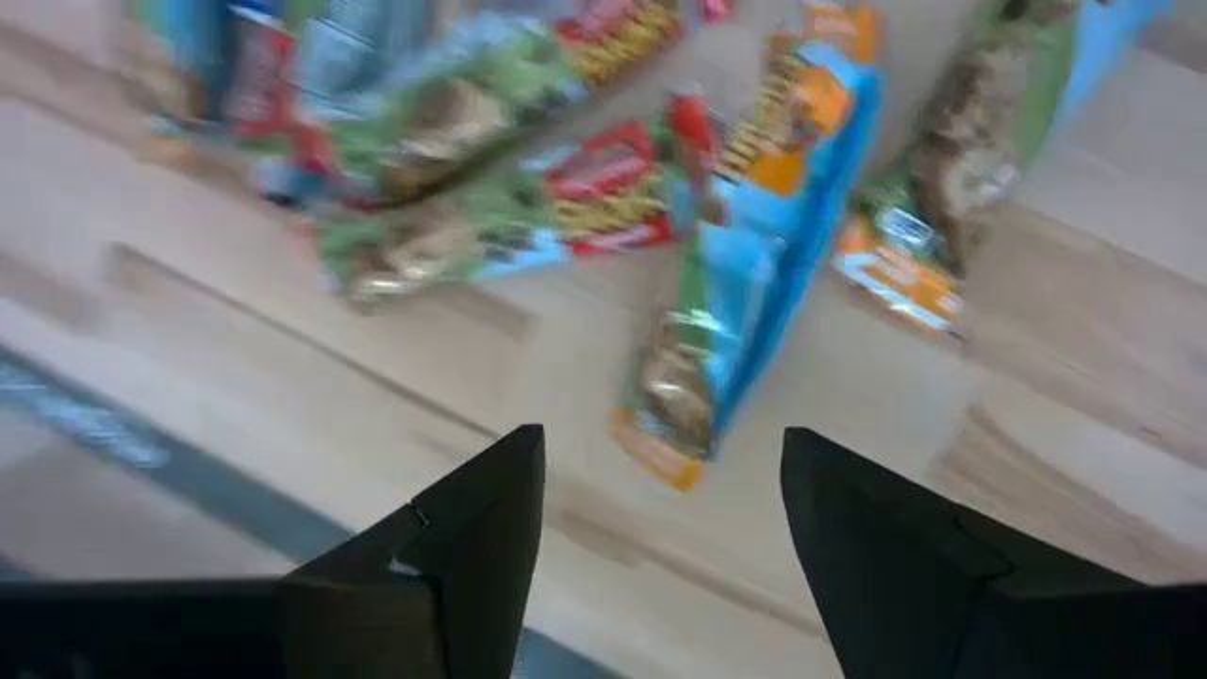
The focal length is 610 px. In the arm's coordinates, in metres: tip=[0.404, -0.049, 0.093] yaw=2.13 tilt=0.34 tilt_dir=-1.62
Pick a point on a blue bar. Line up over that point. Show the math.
Blue bar: at (745, 312)
Going straight down, the gripper lands at: (707, 382)
Gap right in the image ≈ 0.009 m
Gap up in the image ≈ 0.019 m
Image right, in the arm's axes = (cos(yaw), sin(yaw)) = (cos(2.13), sin(2.13)) = (-0.531, 0.848)
Image up, in the arm's axes = (-sin(yaw), cos(yaw)) = (-0.848, -0.531)
Move = gap right × image right + gap up × image up = 0.009 × (-0.531, 0.848) + 0.019 × (-0.848, -0.531) = (-0.021, -0.002) m
Goal = tip + move = (0.404, -0.049) + (-0.021, -0.002) = (0.383, -0.051) m
Distance to move = √((-0.021)² + (-0.002)²) = 0.021 m
Lined up before moving (within 0.02 m)? 0.021 ≥ 0.02, so no
